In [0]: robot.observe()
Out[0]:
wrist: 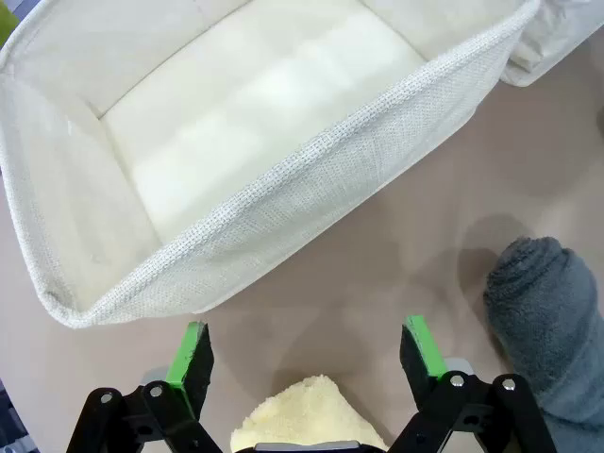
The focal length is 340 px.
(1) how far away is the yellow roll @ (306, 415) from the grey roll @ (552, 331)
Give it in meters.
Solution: About 0.146 meters.
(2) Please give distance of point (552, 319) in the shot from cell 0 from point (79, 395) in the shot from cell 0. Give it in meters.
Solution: About 0.382 meters.
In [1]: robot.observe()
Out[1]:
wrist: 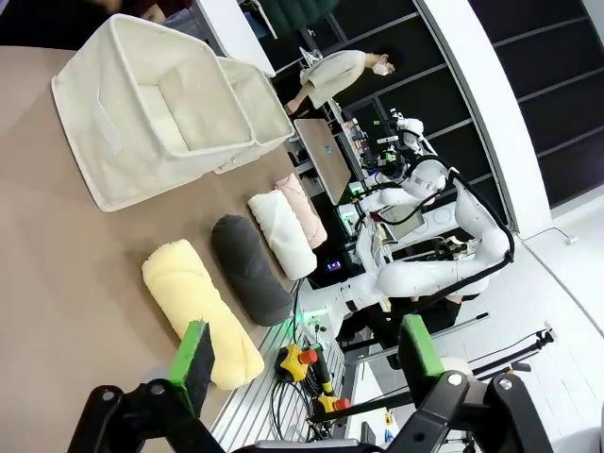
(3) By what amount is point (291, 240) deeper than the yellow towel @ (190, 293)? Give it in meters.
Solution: About 0.348 meters.
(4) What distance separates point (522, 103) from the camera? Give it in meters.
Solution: About 3.435 meters.
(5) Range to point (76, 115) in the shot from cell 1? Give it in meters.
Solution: About 0.351 meters.
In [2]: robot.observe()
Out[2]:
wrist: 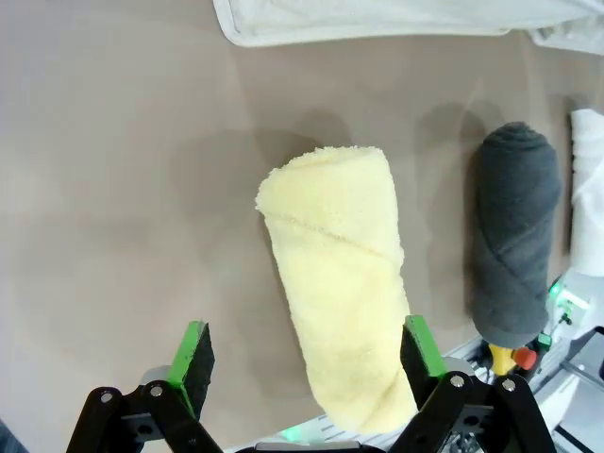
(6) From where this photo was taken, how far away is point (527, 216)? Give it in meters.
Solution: About 0.227 meters.
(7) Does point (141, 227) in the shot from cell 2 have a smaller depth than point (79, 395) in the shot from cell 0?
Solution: Yes.
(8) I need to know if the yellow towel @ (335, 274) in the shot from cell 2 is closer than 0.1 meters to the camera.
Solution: No.
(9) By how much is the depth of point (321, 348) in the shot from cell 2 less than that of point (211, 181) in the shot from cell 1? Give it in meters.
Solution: 0.447 meters.
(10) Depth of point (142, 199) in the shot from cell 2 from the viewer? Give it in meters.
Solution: About 0.200 meters.
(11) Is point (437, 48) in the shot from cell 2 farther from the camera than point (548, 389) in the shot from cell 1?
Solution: No.
